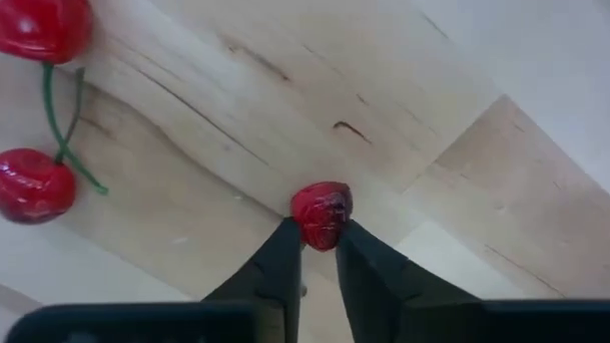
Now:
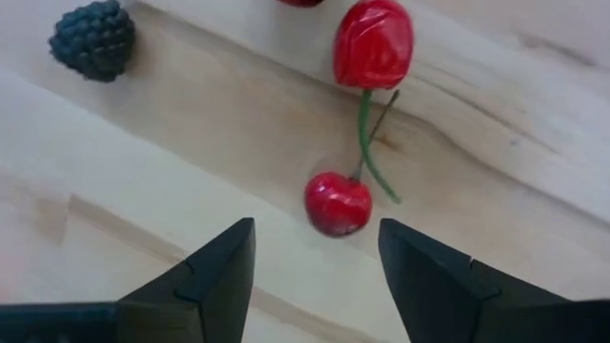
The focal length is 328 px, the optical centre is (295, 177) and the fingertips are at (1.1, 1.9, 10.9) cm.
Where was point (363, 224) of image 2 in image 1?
[64, 208]
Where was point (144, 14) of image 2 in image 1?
out of view
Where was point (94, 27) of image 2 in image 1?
out of view
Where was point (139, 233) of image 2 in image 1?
out of view
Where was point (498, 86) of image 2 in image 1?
[205, 86]
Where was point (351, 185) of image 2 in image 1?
[39, 166]
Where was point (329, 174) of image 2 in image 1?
[19, 151]
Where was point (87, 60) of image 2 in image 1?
out of view
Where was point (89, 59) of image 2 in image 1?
out of view
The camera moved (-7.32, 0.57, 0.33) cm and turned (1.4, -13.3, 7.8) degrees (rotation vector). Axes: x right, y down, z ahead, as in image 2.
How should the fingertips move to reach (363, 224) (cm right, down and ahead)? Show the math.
In image 1: (64, 208)
Lens distortion: small
Without the rotation = (64, 208) rotated by (-1.4, 13.3, -7.8) degrees = (169, 235)
Parallax in x = 169 - 363 = -194 px
Pixels from centre = 169 - 295 = -126 px
Depth = (focal length * move right - pixels from centre * move ahead) / parallax = (328 * (-7.32) - (-126) * 0.33) / (-194) = (-2400.96 - (-41.58)) / (-194) = -2359.38 / (-194) = 12.2 cm
Right of the camera = (x - centre x) * depth / focal length = (363 - 295) * 12.2 / 328 = 2.5 cm
Down from the camera = (y - centre y) * depth / focal length = (224 - 177) * 12.2 / 328 = 1.7 cm
Offset = (right, down, depth) - fingertips = (2.5, 1.7, 12.2) - (1.1, 1.9, 10.9) = (1.4, -0.2, 1.3) cm
Between the fingers? maybe
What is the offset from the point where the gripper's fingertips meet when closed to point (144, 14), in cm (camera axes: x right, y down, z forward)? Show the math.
In image 1: out of view, so can't triangulate
Depth: about 11.5 cm
Right of the camera = (x - centre x) * depth / focal length = (144 - 295) * 11.5 / 328 = -5.3 cm
Down from the camera = (y - centre y) * depth / focal length = (14 - 177) * 11.5 / 328 = -5.7 cm
Offset = (right, down, depth) - fingertips = (-5.3, -5.7, 11.5) - (1.1, 1.9, 10.9) = (-6.4, -7.6, 0.6) cm
Between the fingers? no
